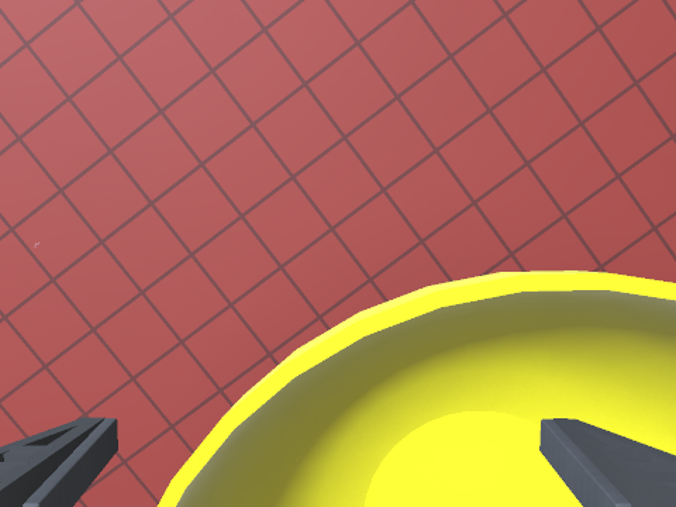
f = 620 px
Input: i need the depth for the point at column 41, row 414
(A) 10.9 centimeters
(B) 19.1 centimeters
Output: B
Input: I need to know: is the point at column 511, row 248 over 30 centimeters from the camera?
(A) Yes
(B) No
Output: B
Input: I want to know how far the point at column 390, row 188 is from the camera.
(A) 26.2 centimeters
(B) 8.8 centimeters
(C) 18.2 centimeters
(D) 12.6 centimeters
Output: C
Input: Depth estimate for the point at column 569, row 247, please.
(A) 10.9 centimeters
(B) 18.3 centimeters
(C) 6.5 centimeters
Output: B
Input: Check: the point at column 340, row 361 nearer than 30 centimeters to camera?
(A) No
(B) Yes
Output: B
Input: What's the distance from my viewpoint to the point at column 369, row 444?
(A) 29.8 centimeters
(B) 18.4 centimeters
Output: B
